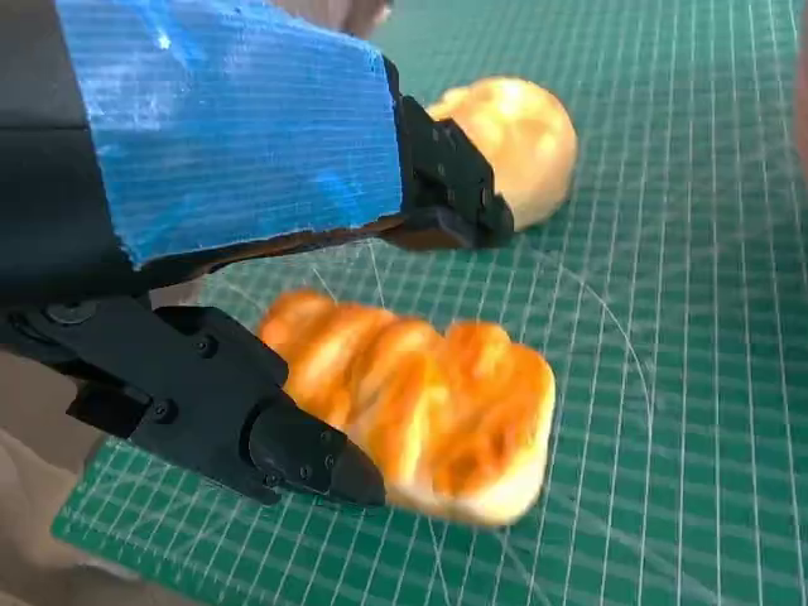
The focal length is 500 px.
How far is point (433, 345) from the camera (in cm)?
15.8
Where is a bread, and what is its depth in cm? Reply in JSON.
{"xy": [514, 120], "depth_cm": 20.6}
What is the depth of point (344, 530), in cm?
17.0
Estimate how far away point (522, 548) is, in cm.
15.4
